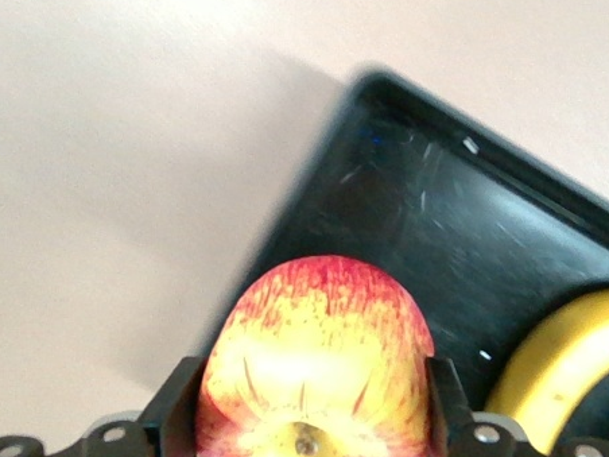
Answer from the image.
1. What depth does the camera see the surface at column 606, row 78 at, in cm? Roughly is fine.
30 cm.
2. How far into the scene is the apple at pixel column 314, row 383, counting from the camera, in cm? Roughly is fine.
13 cm.
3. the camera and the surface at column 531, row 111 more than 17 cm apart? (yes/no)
Yes.
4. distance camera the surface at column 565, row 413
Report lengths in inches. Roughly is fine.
12 in.
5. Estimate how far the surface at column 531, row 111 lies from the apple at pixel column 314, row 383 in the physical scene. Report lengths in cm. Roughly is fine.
25 cm.
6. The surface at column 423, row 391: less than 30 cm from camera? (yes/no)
Yes.
